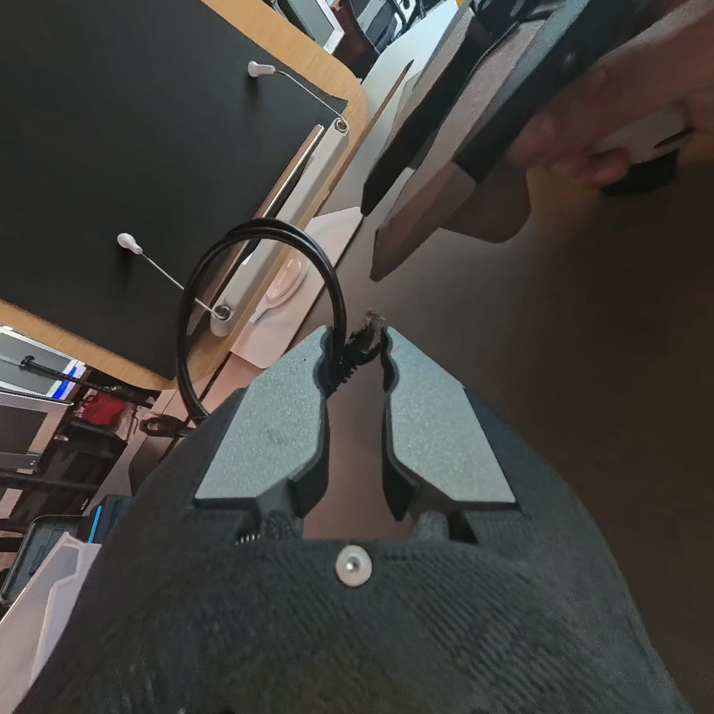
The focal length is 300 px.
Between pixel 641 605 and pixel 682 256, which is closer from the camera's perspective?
pixel 641 605

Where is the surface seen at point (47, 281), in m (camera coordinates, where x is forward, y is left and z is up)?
(0.210, 0.217, 0.053)

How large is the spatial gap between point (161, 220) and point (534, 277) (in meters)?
0.268

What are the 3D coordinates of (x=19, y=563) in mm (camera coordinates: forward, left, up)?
(279, 315, -192)

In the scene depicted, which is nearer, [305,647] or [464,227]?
[305,647]

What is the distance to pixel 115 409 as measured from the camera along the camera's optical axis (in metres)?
3.244

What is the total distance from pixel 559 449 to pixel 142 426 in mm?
262

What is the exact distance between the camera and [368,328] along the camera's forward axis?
14.6 cm

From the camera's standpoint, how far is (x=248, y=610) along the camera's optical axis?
4.5 cm

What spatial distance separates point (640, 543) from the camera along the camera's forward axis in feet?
0.351

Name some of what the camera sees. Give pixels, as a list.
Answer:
- coiled black network cable (332, 278)

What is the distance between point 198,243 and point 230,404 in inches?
7.88

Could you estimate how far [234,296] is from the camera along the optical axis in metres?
0.222

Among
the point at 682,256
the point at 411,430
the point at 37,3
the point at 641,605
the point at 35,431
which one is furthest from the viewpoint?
the point at 35,431

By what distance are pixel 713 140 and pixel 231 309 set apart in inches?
11.55

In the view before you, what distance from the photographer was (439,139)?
4.73 inches

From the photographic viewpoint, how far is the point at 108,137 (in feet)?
0.744

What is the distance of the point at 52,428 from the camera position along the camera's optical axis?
545 millimetres
